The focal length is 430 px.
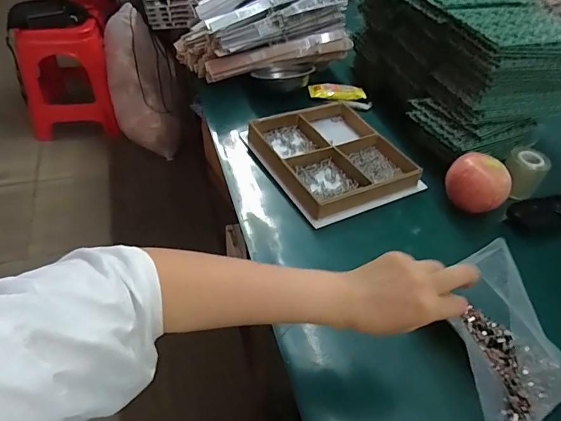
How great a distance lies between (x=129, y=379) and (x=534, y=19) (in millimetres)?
755

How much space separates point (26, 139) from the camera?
1751 millimetres

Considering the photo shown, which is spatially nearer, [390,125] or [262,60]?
[262,60]

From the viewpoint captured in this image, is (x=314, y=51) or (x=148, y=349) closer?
(x=148, y=349)

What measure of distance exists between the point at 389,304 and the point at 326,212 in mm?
255

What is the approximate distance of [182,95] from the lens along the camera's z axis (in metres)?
1.612

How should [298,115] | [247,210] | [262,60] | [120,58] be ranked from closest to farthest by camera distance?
1. [247,210]
2. [298,115]
3. [262,60]
4. [120,58]

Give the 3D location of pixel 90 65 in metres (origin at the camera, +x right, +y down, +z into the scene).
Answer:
(-0.731, -0.558, 1.648)

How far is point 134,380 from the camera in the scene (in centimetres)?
34.1

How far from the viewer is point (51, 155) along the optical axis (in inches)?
67.44

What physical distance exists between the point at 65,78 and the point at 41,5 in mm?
338

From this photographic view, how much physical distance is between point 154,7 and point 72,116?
918 mm

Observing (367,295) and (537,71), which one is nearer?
(367,295)

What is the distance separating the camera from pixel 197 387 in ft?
3.733

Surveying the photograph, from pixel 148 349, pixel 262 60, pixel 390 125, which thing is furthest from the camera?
pixel 390 125

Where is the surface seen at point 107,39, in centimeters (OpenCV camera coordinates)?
(-65.3, -64.5, 161.6)

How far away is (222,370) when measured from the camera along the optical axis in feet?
3.750

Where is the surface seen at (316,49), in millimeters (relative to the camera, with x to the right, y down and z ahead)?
(71, -319, 849)

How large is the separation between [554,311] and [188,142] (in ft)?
4.382

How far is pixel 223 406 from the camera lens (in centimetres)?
109.2

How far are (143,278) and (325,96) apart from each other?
2.030 ft

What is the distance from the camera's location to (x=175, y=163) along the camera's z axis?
168.2 cm

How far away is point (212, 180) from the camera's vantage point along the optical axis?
5.338ft
